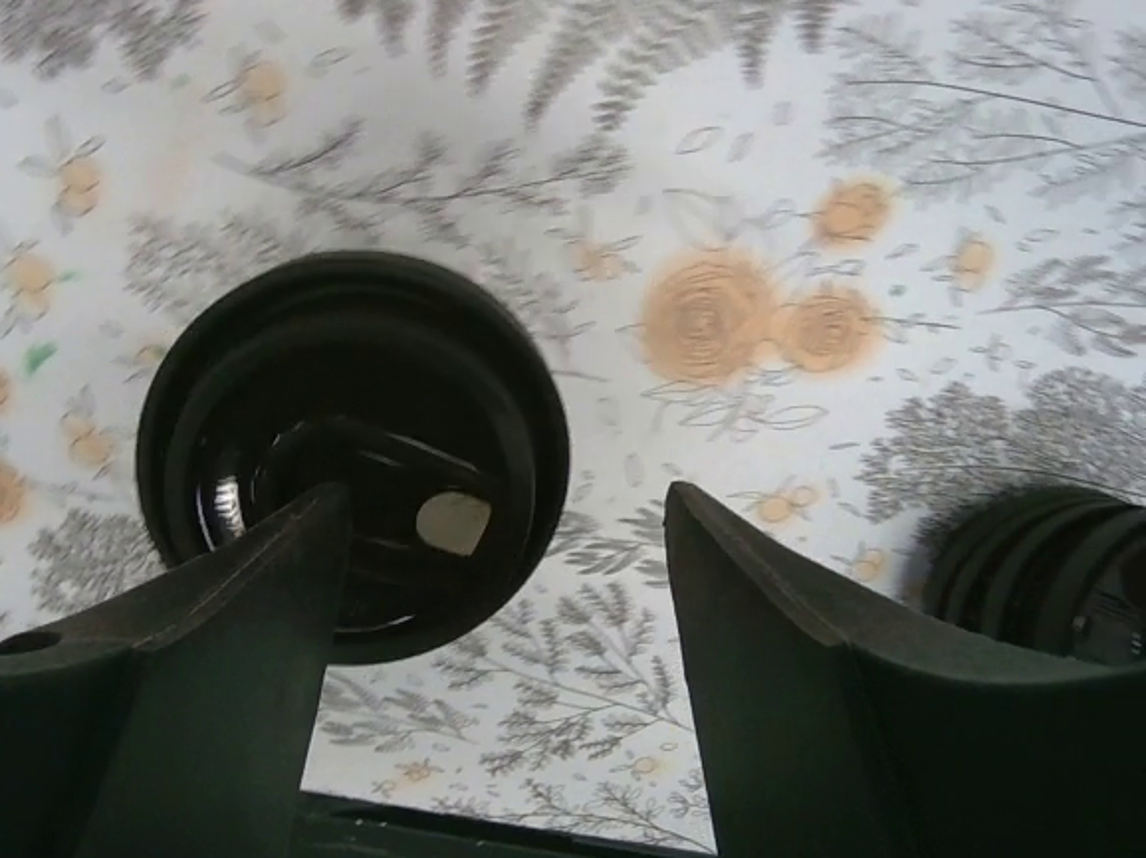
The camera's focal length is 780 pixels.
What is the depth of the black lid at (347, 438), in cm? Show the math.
Actual size ≈ 8.3 cm
Opposite edges: (179, 339), (542, 554)
Size in pixels = √((542 − 179)² + (554 − 339)²) = 422 px
Distance from the camera = focal length × actual size ÷ size in pixels = 780 × 8.3 ÷ 422 = 15.3 cm
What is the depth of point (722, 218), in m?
0.24
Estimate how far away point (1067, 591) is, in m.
0.23
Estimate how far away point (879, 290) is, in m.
0.25
